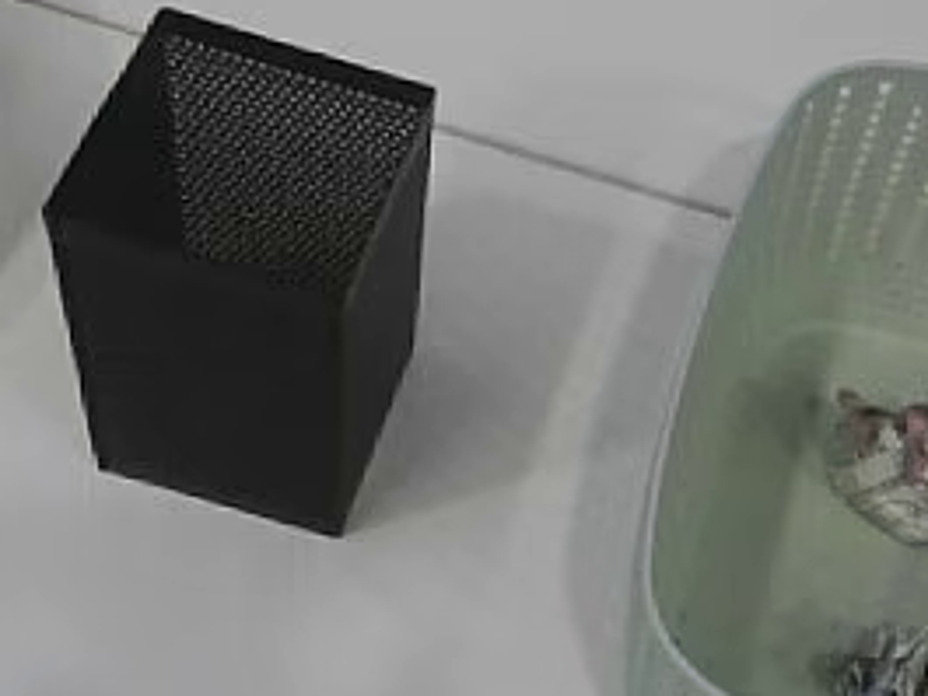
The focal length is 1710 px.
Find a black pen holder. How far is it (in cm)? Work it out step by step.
Location: (239, 197)
Edges: (168, 484), (296, 51)
Size in pixels = sqrt((296 - 168)**2 + (484 - 51)**2) = 452 px
Real size ~ 12.1 cm
Distance from the camera = focal length * real size / size in pixels = 1710 * 12.1 / 452 = 45.8 cm
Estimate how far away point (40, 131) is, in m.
0.542
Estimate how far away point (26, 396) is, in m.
0.490
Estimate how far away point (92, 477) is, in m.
0.479
